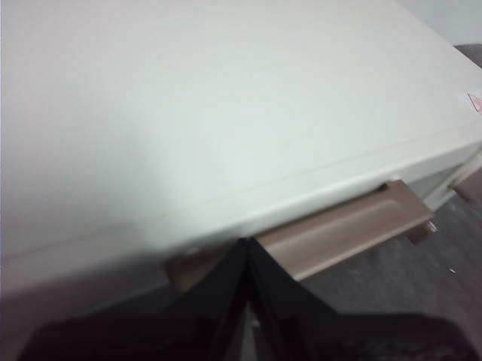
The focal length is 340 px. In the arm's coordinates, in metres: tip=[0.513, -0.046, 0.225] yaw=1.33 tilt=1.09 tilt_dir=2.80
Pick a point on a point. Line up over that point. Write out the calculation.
Point: pixel (244, 244)
Where the gripper would land: (247, 268)
Error right in the picture ≈ -0.003 m
Error up in the picture ≈ 0.004 m
Picture right, in the arm's axes = (cos(yaw), sin(yaw)) = (cos(1.33), sin(1.33)) = (0.238, 0.971)
Picture up, in the arm's axes = (-sin(yaw), cos(yaw)) = (-0.971, 0.238)
Move = error right * picture right + error up * picture up = -0.003 * (0.238, 0.971) + 0.004 * (-0.971, 0.238) = (-0.005, -0.002) m
New position = tip + move = (0.513, -0.046) + (-0.005, -0.002) = (0.508, -0.048) m
Length of the move = sqrt((-0.005)^2 + (-0.002)^2) = 0.005 m
Lined up to begin with (within 0.02 m)? 0.005 < 0.02, so yes
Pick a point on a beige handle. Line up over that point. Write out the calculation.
Beige handle: pixel (347, 229)
Where the gripper would land: (247, 268)
Error right in the picture ≈ 0.050 m
Error up in the picture ≈ 0.031 m
Picture right, in the arm's axes = (cos(yaw), sin(yaw)) = (cos(1.33), sin(1.33)) = (0.238, 0.971)
Picture up, in the arm's axes = (-sin(yaw), cos(yaw)) = (-0.971, 0.238)
Move = error right * picture right + error up * picture up = 0.050 * (0.238, 0.971) + 0.031 * (-0.971, 0.238) = (-0.018, 0.056) m
New position = tip + move = (0.513, -0.046) + (-0.018, 0.056) = (0.495, 0.010) m
Length of the move = sqrt((-0.018)^2 + 0.056^2) = 0.059 m
Lined up to begin with (within 0.02 m)? 0.059 >= 0.02, so no
